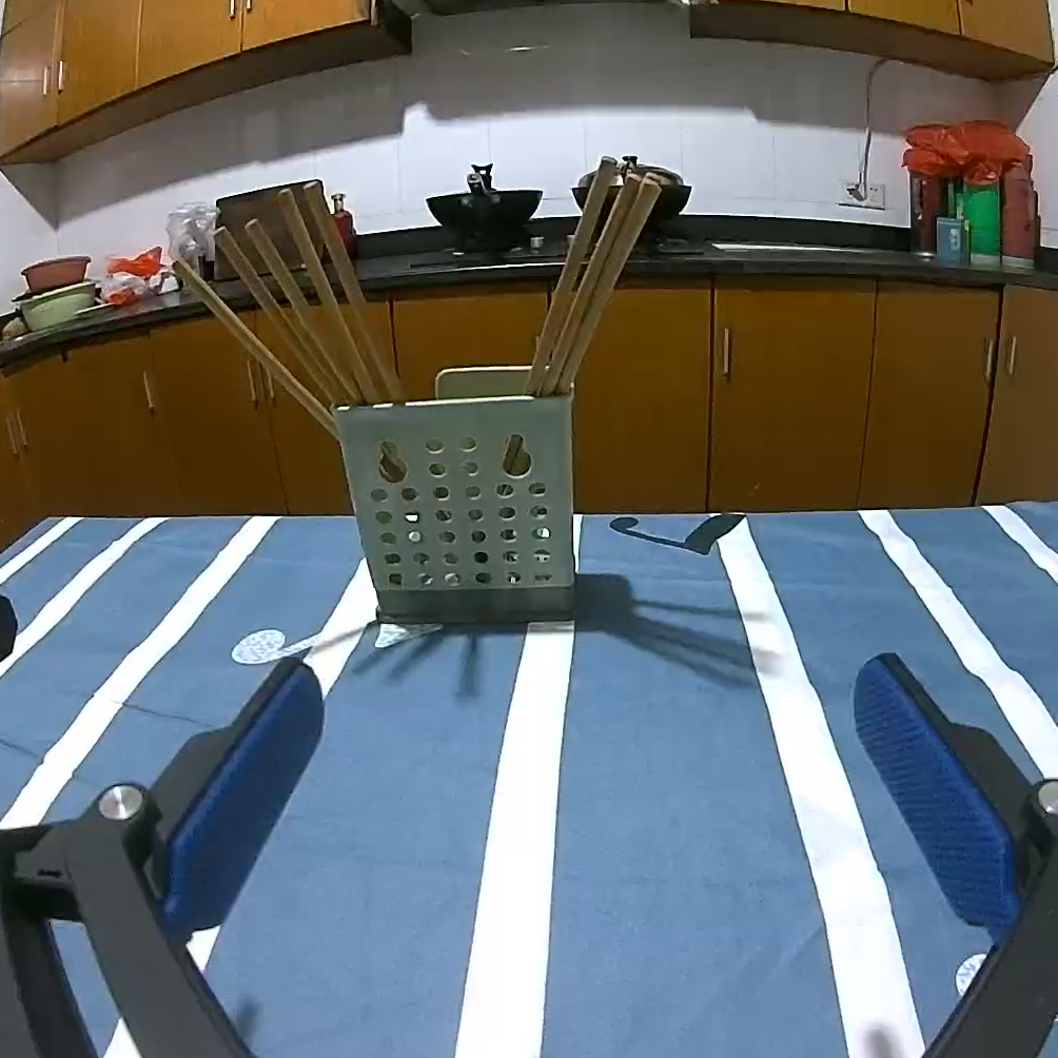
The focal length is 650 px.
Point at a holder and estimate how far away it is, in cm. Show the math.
Location: (463, 537)
Opposite edges: (452, 369), (457, 622)
Apparent size = sqrt((457 - 452)**2 + (622 - 369)**2) = 253 px
Actual size ~ 15.7 cm
Distance = focal length * actual size / apparent size = 650 * 15.7 / 253 = 40.3 cm
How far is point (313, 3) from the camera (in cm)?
129.9
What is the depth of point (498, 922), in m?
0.20
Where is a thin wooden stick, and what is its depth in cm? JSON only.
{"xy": [573, 257], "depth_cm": 28.9}
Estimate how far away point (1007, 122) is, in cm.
164.0
